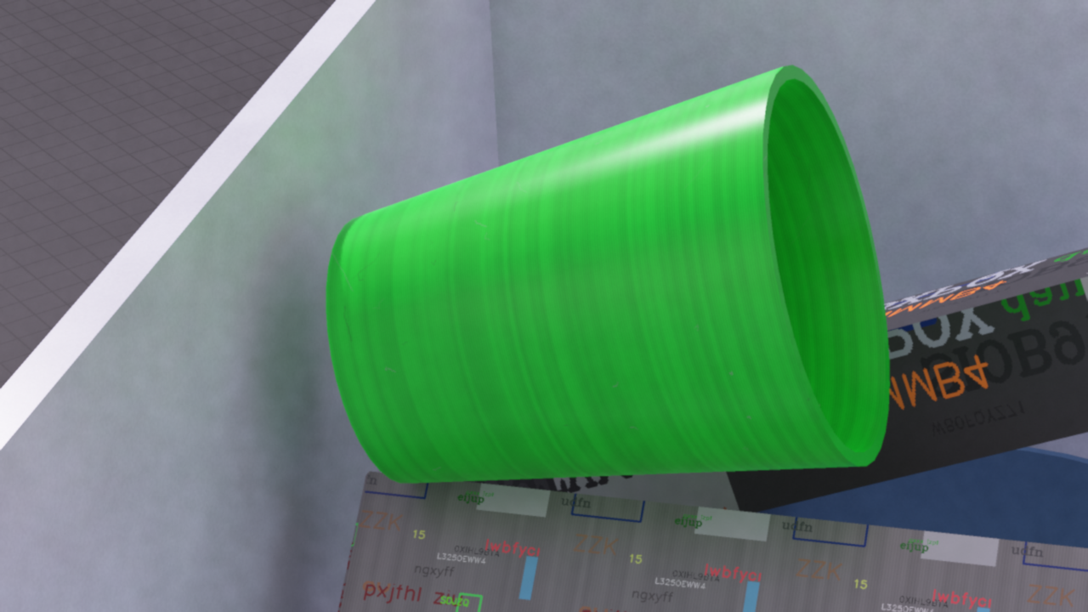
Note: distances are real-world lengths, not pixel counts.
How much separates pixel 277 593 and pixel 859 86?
0.714 ft

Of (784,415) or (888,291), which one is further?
(888,291)

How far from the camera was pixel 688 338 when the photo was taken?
0.631m

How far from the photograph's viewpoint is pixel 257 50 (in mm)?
1153

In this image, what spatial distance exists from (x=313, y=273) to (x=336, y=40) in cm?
5.5

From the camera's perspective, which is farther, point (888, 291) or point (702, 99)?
point (888, 291)

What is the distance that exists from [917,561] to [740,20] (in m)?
0.201

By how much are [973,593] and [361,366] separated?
140 mm

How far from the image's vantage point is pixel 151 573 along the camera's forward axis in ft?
2.084

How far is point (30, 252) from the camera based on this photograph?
1012 mm

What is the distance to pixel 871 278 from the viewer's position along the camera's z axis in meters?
0.699

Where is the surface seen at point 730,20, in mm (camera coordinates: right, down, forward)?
(49, -75, 818)

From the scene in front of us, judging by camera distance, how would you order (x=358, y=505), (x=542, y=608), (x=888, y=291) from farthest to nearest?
(x=888, y=291) → (x=358, y=505) → (x=542, y=608)

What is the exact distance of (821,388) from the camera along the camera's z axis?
0.692m

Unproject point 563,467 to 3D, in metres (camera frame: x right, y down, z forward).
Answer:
(0.004, 0.035, 0.667)

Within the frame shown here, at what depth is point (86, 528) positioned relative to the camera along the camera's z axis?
60.0 centimetres

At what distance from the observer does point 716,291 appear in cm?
62.6

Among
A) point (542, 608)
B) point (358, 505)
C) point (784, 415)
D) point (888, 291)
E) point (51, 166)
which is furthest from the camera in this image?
point (51, 166)

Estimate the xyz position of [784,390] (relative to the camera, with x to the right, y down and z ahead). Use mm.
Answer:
(49, 17, 629)

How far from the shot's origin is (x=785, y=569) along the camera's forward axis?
0.672 metres

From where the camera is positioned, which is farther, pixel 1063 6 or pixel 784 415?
pixel 1063 6

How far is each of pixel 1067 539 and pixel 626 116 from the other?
6.44 inches
